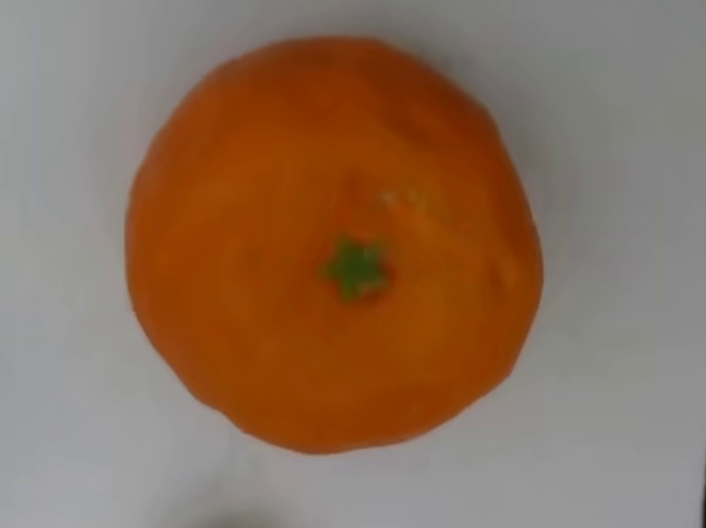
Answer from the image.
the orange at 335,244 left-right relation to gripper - Right
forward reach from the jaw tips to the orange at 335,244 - 0.067 metres
